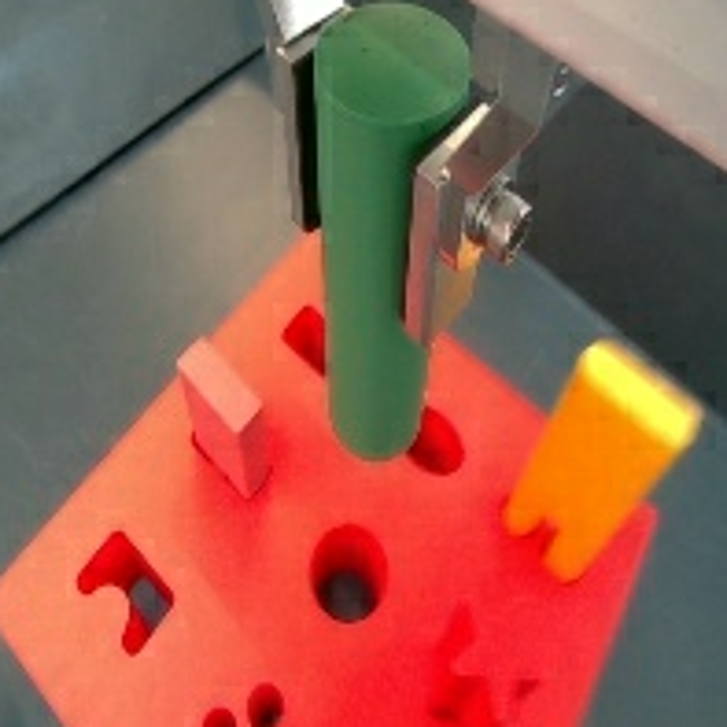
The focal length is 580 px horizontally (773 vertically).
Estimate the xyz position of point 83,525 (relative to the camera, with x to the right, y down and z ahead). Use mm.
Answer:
(-133, 58, 270)

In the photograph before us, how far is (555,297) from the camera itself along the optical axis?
414mm

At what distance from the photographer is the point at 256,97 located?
48.9cm

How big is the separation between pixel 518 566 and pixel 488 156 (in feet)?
0.67

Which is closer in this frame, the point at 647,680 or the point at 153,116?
the point at 647,680

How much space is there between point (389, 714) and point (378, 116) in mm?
199

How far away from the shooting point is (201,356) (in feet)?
0.83

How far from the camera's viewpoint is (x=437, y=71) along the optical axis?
118 millimetres

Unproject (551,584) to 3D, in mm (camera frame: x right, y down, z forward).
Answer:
(89, 79, 275)

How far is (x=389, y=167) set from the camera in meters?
0.12

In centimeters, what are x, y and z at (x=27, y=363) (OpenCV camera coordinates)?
(-21.6, 0.0, 36.3)

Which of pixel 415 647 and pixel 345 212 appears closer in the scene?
pixel 345 212

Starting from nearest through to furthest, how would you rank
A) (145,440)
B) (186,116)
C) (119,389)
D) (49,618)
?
(49,618), (145,440), (119,389), (186,116)

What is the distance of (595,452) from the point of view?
22.1 cm

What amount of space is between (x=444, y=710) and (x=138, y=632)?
0.14m

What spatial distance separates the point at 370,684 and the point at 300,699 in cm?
3.1

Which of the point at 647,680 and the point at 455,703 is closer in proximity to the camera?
the point at 455,703

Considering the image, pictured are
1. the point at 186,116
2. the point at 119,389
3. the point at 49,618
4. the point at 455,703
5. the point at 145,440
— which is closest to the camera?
the point at 455,703

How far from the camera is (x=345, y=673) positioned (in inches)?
9.87

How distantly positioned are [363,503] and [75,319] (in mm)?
228

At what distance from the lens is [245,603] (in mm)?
260

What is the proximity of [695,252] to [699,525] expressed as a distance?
12.3 cm

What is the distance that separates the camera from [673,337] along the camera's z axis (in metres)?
0.38
